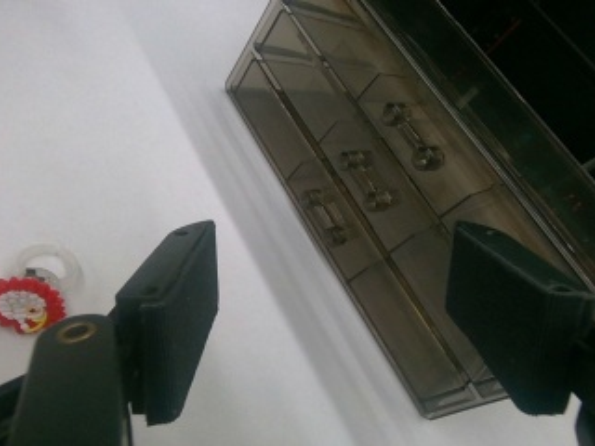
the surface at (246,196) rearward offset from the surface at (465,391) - 3.8 centimetres.
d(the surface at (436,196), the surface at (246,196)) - 10.1 centimetres.
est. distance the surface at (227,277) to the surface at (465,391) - 12.3 centimetres.
